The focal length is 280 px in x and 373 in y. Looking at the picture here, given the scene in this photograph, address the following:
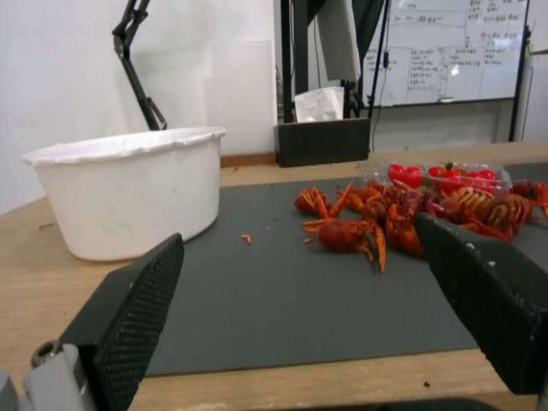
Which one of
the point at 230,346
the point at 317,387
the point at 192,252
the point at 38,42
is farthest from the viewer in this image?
the point at 38,42

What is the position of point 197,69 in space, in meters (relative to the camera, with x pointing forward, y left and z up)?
(0.719, 0.198, 0.270)

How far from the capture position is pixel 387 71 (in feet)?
7.806

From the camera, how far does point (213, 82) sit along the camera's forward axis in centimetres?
68.1

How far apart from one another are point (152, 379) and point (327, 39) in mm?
1508

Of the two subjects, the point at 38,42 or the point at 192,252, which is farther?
the point at 38,42

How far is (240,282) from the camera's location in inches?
9.73

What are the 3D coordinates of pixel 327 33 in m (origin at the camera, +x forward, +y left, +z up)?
(1.416, -0.276, 0.671)

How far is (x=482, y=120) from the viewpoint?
275.9cm

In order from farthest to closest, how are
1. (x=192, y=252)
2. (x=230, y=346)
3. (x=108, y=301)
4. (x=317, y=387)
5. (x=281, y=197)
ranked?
(x=281, y=197)
(x=192, y=252)
(x=230, y=346)
(x=317, y=387)
(x=108, y=301)

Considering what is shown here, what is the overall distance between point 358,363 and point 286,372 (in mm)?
43

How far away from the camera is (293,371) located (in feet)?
0.534

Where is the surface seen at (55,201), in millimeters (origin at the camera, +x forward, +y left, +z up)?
(283, 224, 5)

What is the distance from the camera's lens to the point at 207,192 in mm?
342

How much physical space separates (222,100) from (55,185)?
0.470 metres

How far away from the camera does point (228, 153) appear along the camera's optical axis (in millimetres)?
729

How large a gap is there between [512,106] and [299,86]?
9.732ft

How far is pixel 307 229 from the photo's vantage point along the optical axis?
305 millimetres

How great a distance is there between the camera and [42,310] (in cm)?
23.7

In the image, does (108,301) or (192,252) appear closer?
(108,301)

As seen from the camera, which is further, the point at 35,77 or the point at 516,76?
the point at 516,76

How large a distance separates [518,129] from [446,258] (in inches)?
135.89

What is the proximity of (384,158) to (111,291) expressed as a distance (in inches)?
28.36
